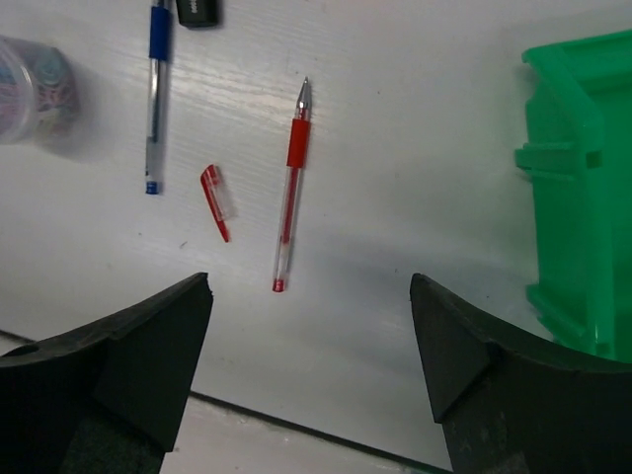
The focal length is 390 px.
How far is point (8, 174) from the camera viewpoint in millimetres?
263

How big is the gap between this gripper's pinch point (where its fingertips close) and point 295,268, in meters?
0.114

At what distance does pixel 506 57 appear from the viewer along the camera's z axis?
22.5 centimetres

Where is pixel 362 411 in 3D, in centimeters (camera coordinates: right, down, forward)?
(2.8, 12.9, 28.1)

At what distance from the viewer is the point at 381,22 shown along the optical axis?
0.226m

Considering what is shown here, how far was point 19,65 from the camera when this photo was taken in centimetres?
20.4

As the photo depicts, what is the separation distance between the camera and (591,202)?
0.544 ft

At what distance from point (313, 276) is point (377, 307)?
0.049 meters

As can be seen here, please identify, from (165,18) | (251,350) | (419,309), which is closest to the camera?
(419,309)

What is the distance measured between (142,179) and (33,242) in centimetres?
9.7

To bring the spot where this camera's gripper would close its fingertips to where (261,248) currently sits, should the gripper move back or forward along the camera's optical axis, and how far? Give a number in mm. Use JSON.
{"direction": "forward", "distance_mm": 112}

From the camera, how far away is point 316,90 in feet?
0.779

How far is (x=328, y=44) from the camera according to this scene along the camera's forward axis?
0.231m

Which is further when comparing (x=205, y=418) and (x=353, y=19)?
(x=205, y=418)

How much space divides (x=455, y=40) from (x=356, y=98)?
0.066 m

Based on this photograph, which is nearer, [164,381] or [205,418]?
[164,381]

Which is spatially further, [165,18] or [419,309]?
[165,18]

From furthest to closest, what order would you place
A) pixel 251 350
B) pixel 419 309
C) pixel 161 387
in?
pixel 251 350
pixel 419 309
pixel 161 387

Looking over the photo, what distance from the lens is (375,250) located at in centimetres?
25.5

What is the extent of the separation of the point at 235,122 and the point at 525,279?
0.213 metres

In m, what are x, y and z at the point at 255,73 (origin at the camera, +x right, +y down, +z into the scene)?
(-0.043, -0.099, 0.238)

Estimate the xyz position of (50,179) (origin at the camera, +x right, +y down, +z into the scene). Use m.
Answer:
(-0.187, -0.038, 0.262)

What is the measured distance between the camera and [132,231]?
0.265 meters

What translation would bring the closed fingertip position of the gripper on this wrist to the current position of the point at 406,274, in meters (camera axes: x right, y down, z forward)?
(0.060, 0.007, 0.108)

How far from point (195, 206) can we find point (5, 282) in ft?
0.522

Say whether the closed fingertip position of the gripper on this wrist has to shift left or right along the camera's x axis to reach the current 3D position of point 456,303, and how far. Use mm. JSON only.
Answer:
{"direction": "right", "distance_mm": 44}

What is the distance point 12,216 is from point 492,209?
1.073 ft
